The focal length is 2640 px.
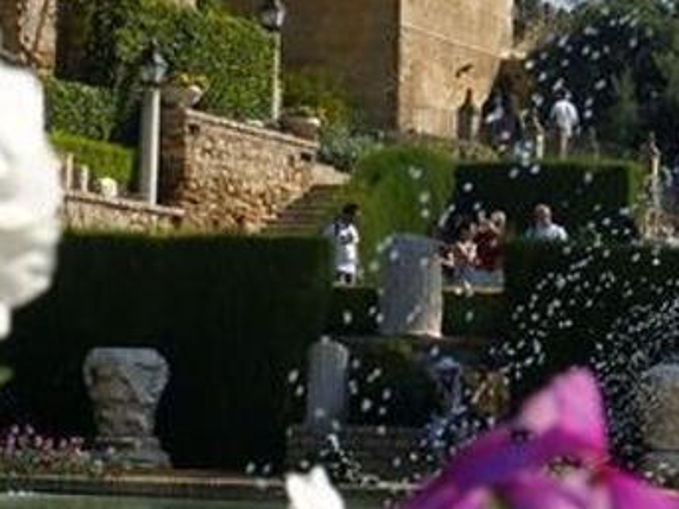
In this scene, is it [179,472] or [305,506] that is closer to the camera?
[305,506]

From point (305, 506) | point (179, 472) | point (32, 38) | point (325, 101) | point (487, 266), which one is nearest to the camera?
point (305, 506)

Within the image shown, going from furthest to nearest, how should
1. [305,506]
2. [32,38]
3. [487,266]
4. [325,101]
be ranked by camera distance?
[325,101] > [32,38] > [487,266] > [305,506]

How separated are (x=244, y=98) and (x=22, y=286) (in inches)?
1377

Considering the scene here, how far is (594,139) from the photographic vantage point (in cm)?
4564

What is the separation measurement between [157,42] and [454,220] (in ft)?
16.8

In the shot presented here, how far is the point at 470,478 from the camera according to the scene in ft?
3.80

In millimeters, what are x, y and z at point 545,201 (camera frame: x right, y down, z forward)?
(2680, -696, 34557)

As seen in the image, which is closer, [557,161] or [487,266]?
[487,266]

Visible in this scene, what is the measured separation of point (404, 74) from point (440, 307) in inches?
861

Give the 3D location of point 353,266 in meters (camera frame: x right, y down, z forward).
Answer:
(0.14, 0.12, 26.90)

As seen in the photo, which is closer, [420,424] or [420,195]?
[420,424]

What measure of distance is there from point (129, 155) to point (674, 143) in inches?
717

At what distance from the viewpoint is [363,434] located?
21.3 meters

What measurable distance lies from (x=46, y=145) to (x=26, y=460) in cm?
1860

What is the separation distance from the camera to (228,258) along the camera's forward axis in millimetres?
22686

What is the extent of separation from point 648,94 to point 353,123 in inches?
267

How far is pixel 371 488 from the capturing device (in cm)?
1872

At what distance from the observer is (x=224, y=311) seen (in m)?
22.5

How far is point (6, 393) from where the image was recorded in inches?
883

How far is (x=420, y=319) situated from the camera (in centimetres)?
2273

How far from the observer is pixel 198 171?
31.7 meters

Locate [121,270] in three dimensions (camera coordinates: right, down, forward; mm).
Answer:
(-1887, 137, 22864)
